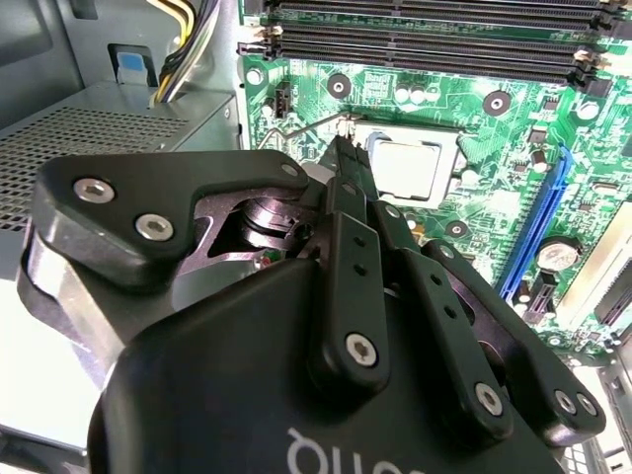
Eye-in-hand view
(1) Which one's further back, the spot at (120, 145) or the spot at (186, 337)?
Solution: The spot at (120, 145)
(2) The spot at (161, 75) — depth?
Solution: About 19.2 cm
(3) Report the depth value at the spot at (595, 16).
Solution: About 14.9 cm
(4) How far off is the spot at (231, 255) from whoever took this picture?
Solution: About 12.4 cm
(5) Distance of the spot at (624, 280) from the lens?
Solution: About 21.8 cm
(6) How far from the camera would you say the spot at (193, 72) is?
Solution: About 21.4 cm
